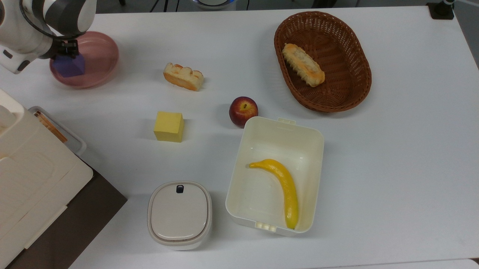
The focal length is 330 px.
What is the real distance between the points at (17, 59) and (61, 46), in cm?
11.9
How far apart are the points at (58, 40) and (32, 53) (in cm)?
10.2
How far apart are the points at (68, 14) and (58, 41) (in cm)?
21.3
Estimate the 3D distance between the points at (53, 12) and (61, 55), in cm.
26.1
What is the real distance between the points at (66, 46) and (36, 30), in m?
0.147
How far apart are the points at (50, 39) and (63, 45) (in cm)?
8.7
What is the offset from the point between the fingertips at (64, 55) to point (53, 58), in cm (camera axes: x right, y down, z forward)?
-2.0, 1.3, -1.9
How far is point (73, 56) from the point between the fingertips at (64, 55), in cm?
3.5
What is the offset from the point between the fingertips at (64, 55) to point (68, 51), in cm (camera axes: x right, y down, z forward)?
3.2, -0.1, -4.3
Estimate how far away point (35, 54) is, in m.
0.732
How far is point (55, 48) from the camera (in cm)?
79.4
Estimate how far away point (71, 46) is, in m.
0.841
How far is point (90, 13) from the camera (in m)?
0.663
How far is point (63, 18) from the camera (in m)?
0.630
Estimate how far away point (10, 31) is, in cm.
61.1
